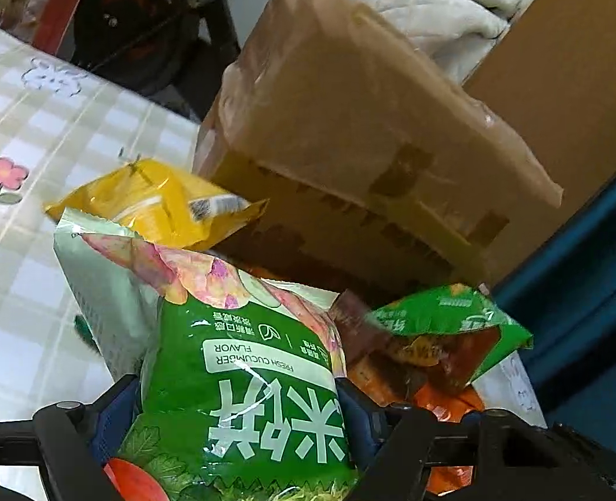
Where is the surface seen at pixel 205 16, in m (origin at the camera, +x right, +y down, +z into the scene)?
(-0.264, -0.665, 1.097)

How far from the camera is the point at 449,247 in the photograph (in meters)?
0.42

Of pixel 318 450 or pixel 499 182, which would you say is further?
pixel 499 182

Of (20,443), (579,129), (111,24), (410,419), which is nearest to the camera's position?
(20,443)

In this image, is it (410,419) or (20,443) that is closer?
(20,443)

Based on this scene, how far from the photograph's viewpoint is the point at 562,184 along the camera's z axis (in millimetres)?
735

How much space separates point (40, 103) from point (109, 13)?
1033 millimetres

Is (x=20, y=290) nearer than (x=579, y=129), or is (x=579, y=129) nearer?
(x=20, y=290)

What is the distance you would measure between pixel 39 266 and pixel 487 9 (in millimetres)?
1042

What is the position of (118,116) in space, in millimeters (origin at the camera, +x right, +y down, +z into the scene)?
(-187, -140, 404)

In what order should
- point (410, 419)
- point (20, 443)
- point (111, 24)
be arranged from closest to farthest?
1. point (20, 443)
2. point (410, 419)
3. point (111, 24)

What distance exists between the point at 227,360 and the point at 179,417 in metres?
0.02

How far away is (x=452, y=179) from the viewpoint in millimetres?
367

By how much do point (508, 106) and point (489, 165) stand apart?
1.469 feet

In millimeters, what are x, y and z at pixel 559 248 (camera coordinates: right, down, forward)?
(487, -12, 751)

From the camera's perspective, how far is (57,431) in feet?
0.25

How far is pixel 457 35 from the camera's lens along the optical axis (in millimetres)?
825

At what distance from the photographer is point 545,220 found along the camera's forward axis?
16.33 inches

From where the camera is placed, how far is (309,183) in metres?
0.36

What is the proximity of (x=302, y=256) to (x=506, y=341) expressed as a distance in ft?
0.65

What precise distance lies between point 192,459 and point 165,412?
1.6cm

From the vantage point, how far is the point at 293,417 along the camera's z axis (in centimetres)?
11.2

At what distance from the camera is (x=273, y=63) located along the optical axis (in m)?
0.31
